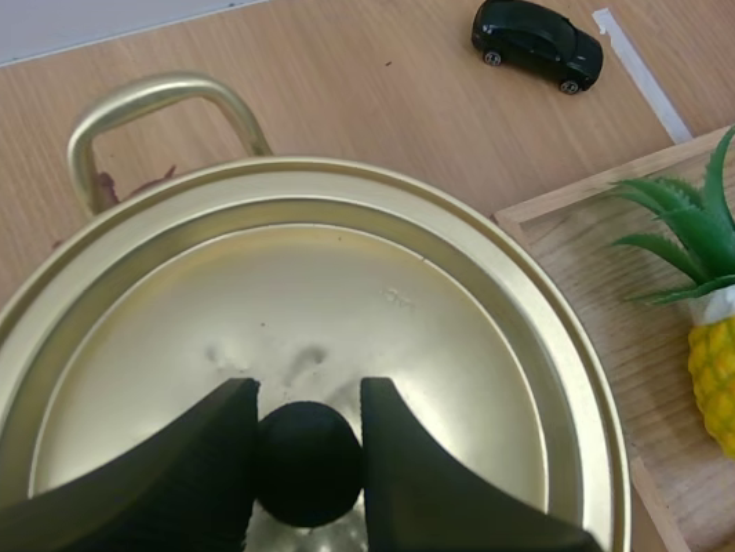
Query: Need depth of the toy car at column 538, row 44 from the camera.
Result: approx. 25.6 centimeters
